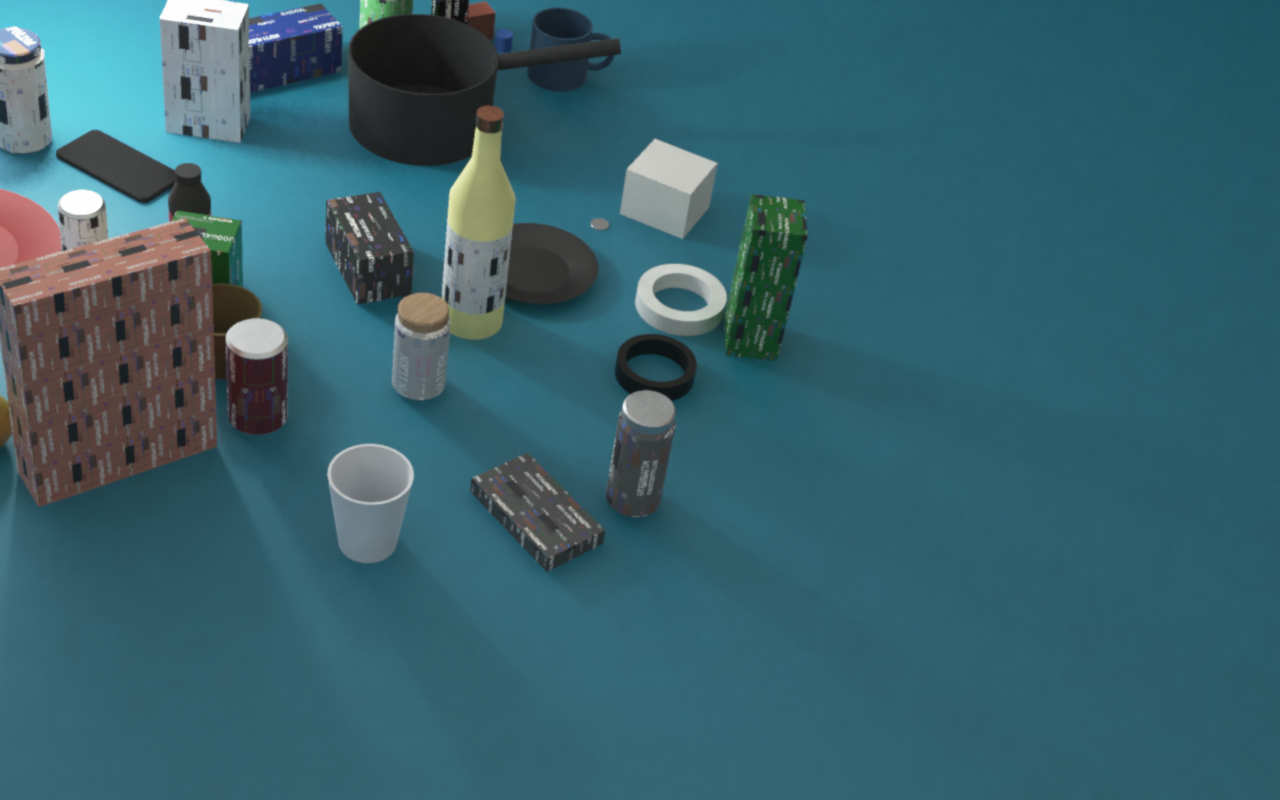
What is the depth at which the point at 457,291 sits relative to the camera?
7.114 ft

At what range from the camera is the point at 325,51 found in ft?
8.40

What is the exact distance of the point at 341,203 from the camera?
2.26 meters

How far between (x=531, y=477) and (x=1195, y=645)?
0.75m

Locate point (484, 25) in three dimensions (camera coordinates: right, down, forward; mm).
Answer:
(-229, -551, 2691)

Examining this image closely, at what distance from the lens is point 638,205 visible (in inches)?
95.10

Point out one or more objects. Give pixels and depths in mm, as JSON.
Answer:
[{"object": "cup", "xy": [369, 482], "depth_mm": 1938}]

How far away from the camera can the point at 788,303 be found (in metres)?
2.20

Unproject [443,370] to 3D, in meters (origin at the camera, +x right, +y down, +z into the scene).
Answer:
(-0.226, -0.034, 2.105)

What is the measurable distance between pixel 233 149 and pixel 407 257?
37.3 centimetres

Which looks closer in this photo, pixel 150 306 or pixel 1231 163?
pixel 150 306

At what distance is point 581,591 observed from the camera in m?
1.94

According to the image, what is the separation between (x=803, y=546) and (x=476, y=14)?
1.06 metres

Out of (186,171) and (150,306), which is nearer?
(150,306)

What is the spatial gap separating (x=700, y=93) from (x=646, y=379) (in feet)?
2.21

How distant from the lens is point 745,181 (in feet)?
8.31

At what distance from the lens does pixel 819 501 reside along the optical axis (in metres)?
2.09

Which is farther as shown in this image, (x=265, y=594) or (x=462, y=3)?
(x=462, y=3)
